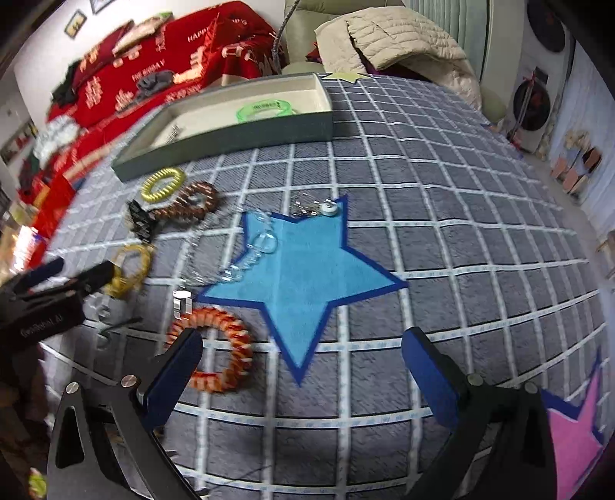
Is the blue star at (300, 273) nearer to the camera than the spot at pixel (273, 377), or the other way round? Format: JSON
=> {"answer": "spot at pixel (273, 377)"}
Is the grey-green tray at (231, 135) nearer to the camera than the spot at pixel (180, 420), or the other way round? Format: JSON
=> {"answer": "spot at pixel (180, 420)"}
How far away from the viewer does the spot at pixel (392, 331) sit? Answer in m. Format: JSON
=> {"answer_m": 0.125}
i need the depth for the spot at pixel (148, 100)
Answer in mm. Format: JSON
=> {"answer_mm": 857}
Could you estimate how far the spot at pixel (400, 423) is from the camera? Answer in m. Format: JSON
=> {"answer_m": 0.096}
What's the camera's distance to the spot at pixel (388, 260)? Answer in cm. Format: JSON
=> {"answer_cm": 14.9}
